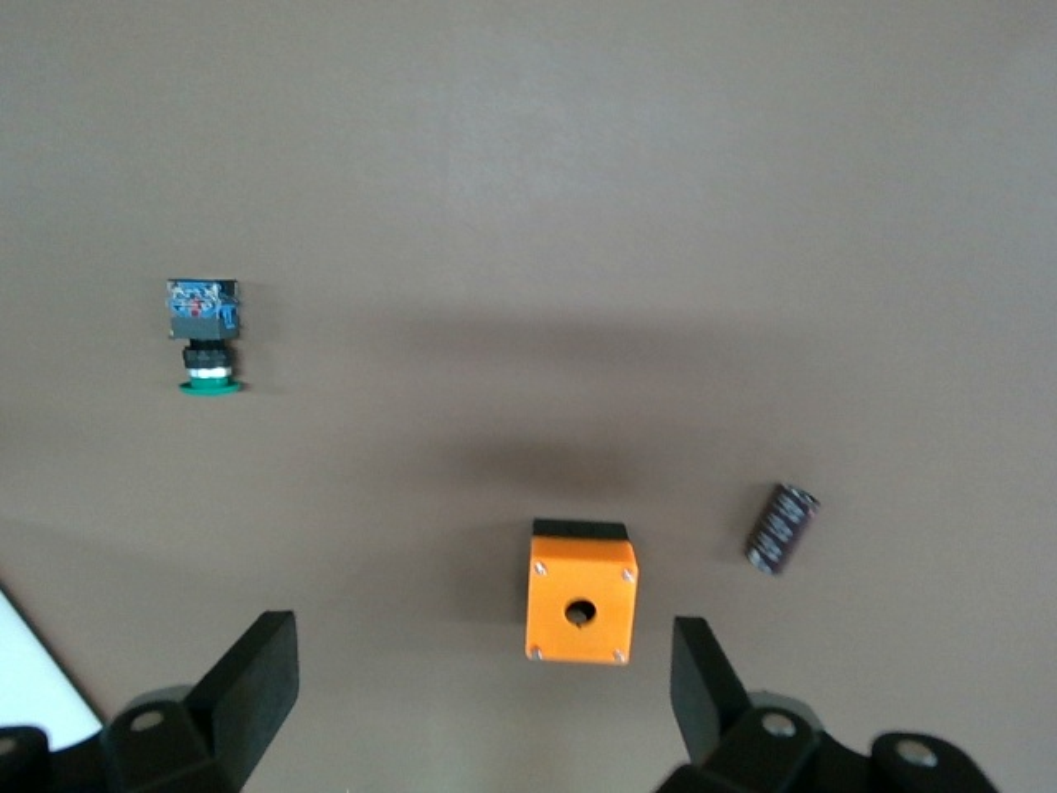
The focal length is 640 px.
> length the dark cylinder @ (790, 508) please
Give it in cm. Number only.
6.7
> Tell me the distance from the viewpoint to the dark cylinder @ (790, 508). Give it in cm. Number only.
46.0
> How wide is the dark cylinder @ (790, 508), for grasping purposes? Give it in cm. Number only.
2.9
